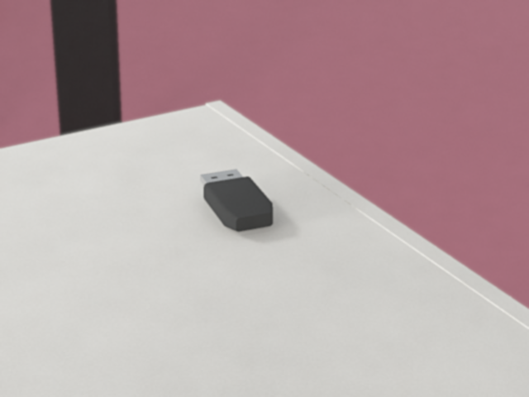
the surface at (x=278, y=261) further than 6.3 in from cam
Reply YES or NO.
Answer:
YES
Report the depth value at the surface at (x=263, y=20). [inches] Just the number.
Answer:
160.9
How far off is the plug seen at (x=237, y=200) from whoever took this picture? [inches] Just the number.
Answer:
13.8
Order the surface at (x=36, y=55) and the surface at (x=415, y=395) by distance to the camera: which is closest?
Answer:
surface at (x=415, y=395)
